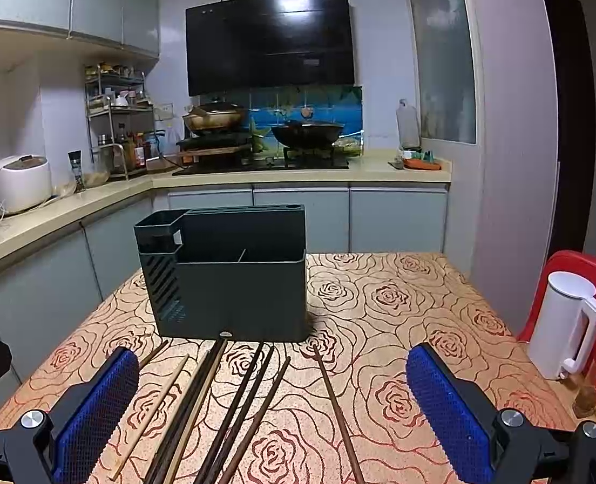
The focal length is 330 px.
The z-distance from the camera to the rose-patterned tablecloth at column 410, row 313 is 46.7 centimeters.
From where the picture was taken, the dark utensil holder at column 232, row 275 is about 38.6 centimeters away.
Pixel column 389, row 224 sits 123.3 centimeters from the camera.
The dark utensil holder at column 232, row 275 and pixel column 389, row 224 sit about 95.4 centimeters from each other.
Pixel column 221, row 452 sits 24.8 centimeters from the camera.
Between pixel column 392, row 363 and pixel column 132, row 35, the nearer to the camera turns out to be pixel column 392, row 363.
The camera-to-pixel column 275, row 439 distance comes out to 26.8 centimeters.
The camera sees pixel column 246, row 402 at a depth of 31.2 centimeters.
